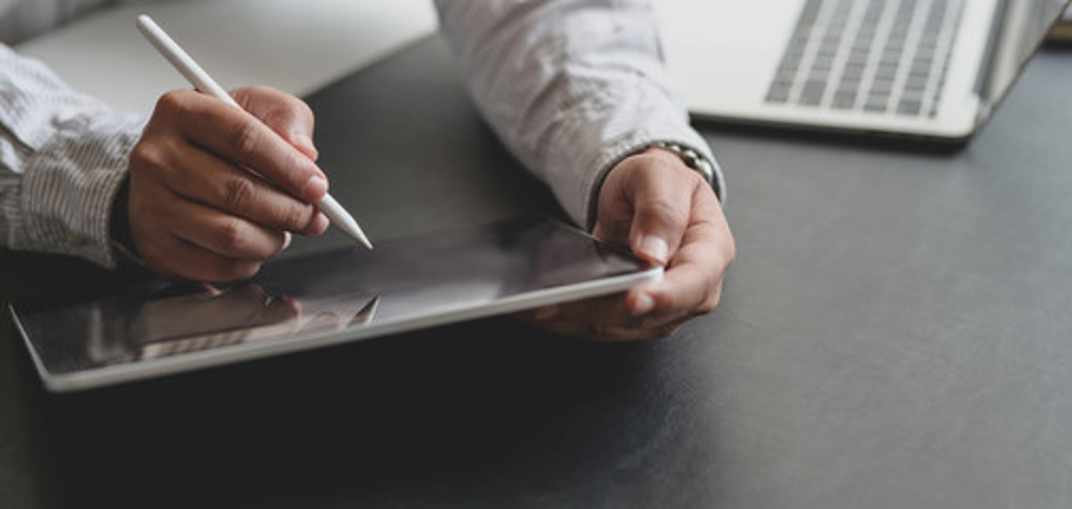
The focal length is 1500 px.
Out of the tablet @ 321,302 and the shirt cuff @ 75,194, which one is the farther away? I'd go with the shirt cuff.
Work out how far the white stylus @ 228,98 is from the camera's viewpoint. 0.674 m.
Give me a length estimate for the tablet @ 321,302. It measures roughly 0.256 m.
